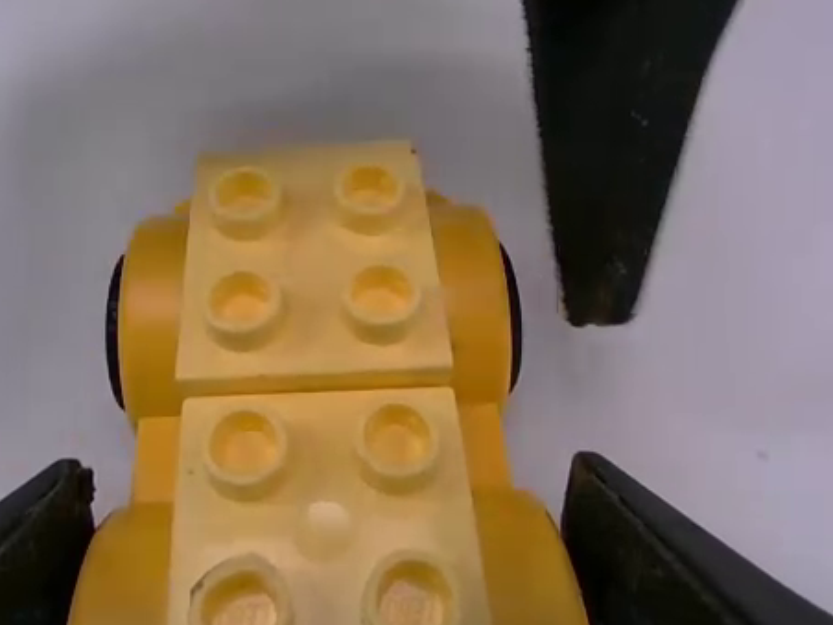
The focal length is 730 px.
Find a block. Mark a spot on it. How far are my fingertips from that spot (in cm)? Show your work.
Where the fingertips would meet: at (329, 498), depth ≈ 9.5 cm
Block: at (325, 533), depth ≈ 7.2 cm
Ahead = object depth − fingertip depth = 7.2 − 9.5 = -2.3 cm
Right of the fingertips ≈ -0.1 cm
Down from the fingertips ≈ -0.5 cm
Total distance = √(ahead² + right² + down²) = √((-2.3)² + (-0.1)² + (-0.5)²) = 2.4 cm
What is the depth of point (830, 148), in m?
0.163
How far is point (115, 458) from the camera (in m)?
0.121
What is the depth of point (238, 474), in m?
0.073
